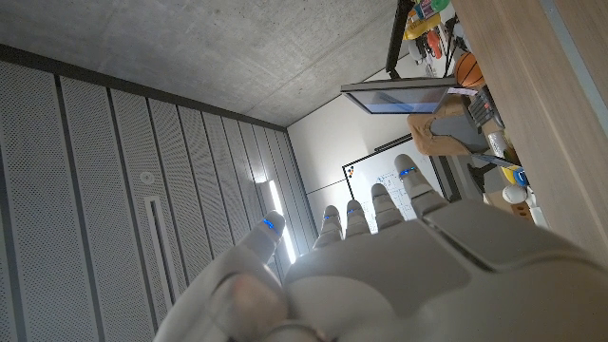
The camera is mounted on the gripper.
Estimate the extra distance from the camera to the surface at (x=488, y=189) compared with the surface at (x=94, y=42).
(A) 0.24 metres
(B) 0.14 metres
(C) 0.08 metres
(D) 0.42 metres
Answer: (D)
Which one is closer up, the surface at (x=312, y=209) or the surface at (x=230, y=232)?
(A) the surface at (x=312, y=209)
(B) the surface at (x=230, y=232)
Answer: (B)
Does the surface at (x=187, y=76) or the surface at (x=157, y=42) sit farther from the camera?
(A) the surface at (x=157, y=42)
(B) the surface at (x=187, y=76)
Answer: (B)
